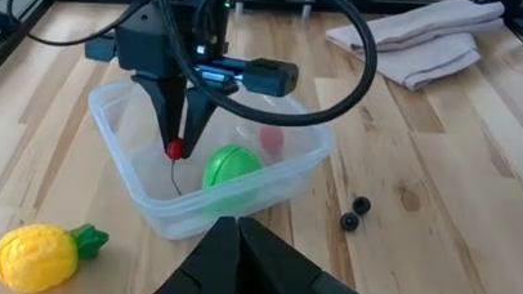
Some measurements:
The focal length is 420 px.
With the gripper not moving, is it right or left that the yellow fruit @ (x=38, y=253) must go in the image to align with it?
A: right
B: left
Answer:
A
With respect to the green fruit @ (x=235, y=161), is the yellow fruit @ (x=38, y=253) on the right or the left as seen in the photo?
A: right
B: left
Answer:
B
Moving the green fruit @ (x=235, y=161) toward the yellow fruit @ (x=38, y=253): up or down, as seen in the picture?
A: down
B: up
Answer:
A
